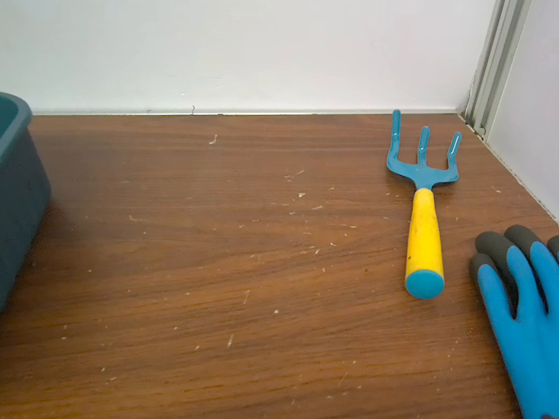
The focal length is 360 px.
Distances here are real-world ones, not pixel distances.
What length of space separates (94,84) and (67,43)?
41 mm

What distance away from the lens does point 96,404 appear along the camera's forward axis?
193mm

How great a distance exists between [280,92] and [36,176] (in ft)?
0.928

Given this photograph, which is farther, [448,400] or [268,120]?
[268,120]

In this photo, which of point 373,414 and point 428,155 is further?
point 428,155

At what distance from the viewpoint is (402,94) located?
19.46 inches

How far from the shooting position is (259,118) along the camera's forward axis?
1.451ft

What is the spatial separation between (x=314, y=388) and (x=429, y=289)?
97 mm

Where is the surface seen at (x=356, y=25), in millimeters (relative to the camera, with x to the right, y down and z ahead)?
(99, -212, 449)

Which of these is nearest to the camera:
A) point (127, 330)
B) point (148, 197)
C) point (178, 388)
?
point (178, 388)

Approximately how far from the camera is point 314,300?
9.16 inches

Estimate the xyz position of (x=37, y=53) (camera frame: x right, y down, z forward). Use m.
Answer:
(-0.247, -0.152, 0.460)

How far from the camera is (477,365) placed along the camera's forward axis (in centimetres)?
18.7

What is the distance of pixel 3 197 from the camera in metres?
0.245

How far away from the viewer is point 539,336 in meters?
0.179

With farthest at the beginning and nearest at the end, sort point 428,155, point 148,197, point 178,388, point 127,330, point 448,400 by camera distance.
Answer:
point 428,155 → point 148,197 → point 127,330 → point 178,388 → point 448,400

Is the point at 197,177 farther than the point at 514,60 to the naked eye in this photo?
No

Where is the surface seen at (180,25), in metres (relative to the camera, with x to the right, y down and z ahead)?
(-0.102, -0.189, 0.447)

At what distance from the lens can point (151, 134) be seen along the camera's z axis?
0.415 m

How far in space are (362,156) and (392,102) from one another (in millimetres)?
170

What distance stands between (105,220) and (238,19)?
26.6 cm

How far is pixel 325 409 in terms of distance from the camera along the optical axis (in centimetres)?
17.8

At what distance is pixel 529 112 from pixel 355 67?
0.742ft
